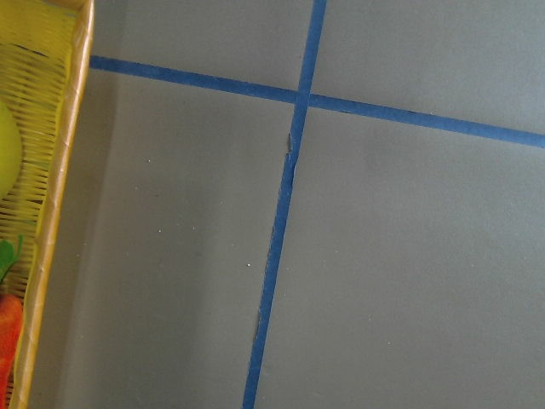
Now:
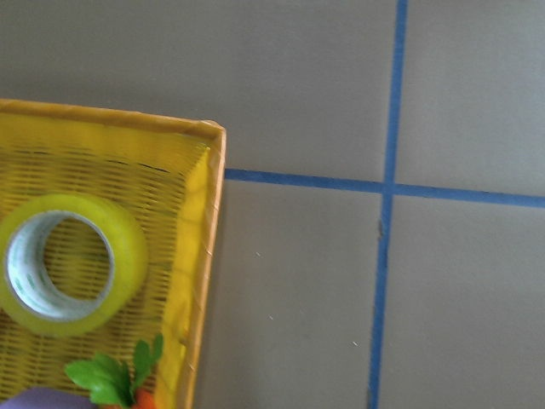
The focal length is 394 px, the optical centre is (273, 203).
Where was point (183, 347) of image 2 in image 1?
[36, 246]
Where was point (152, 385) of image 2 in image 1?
[23, 290]
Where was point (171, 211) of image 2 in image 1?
[50, 104]
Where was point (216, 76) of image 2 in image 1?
out of view
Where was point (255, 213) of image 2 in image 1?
[149, 114]
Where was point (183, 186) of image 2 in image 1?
[64, 75]
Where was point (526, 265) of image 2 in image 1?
[446, 197]
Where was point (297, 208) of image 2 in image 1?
[197, 112]
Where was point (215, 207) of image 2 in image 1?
[77, 92]
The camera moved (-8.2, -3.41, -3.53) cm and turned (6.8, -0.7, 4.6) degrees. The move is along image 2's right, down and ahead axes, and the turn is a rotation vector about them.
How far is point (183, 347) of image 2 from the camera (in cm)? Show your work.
Same point in image 1: (36, 246)
Lens distortion: small
With the camera's turn undone = (36, 246) rotated by (-6.8, 0.7, -4.6) degrees = (43, 313)
Parallax in x = 43 - 183 = -140 px
Pixels from centre = 43 - 273 = -230 px
Depth = (focal length * move right - pixels from centre * move ahead) / parallax = (394 * (-8.2) - (-230) * (-3.53)) / (-140) = (-3230.8 - 811.9) / (-140) = -4042.7 / (-140) = 28.9 cm
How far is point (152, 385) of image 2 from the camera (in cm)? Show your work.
Same point in image 1: (23, 290)
Lens distortion: small
With the camera's turn undone = (23, 290) rotated by (-6.8, 0.7, -4.6) degrees = (30, 360)
Parallax in x = 30 - 152 = -122 px
Pixels from centre = 30 - 273 = -243 px
Depth = (focal length * move right - pixels from centre * move ahead) / parallax = (394 * (-8.2) - (-243) * (-3.53)) / (-122) = (-3230.8 - 857.79) / (-122) = -4088.59 / (-122) = 33.5 cm
